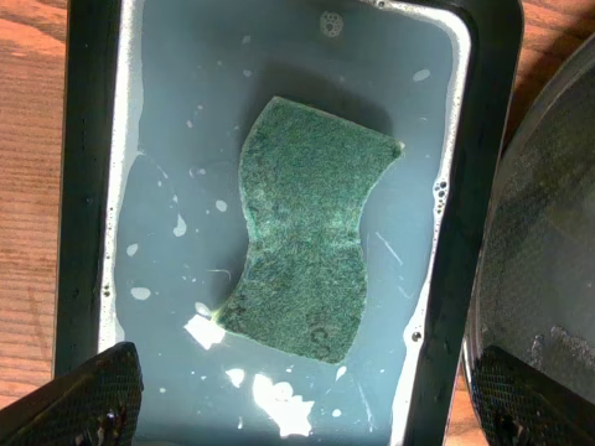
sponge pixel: (305, 236)
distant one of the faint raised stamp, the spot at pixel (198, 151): faint raised stamp
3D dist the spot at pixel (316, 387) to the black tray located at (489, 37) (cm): 20
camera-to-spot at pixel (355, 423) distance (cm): 23
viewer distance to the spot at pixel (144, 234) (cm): 21
